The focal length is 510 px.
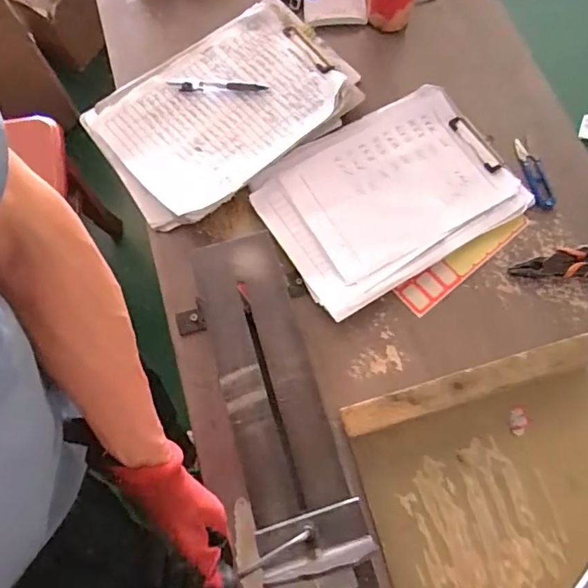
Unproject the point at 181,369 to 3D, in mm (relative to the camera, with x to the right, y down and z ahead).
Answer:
(-132, 89, 605)

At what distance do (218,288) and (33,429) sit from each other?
0.926ft

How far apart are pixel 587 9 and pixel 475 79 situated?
1180mm

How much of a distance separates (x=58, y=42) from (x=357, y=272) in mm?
1283

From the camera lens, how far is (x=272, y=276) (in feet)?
1.93

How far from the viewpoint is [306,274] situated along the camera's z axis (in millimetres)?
622

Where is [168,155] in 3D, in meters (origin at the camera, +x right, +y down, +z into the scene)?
(-0.164, -0.182, 0.665)

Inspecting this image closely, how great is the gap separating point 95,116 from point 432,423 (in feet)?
1.90

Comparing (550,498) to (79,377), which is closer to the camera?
(79,377)

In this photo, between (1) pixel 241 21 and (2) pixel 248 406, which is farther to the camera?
(1) pixel 241 21

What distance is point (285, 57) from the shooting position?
69.1 cm

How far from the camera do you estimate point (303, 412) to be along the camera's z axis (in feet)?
1.77

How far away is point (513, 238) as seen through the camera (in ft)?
2.08

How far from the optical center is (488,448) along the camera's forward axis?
551mm

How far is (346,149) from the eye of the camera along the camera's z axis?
668 mm

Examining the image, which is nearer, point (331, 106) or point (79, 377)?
point (79, 377)

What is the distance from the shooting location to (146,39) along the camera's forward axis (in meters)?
0.79

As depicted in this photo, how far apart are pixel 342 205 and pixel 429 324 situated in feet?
0.60

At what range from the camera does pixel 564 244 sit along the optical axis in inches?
24.78

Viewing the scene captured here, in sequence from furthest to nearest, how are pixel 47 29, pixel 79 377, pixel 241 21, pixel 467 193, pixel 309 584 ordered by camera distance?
pixel 47 29, pixel 241 21, pixel 467 193, pixel 309 584, pixel 79 377

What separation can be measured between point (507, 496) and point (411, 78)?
59.6 cm

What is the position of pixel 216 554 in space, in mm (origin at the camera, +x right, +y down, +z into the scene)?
(-66, 225, 451)

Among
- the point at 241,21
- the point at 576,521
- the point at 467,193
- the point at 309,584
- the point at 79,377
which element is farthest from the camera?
the point at 241,21
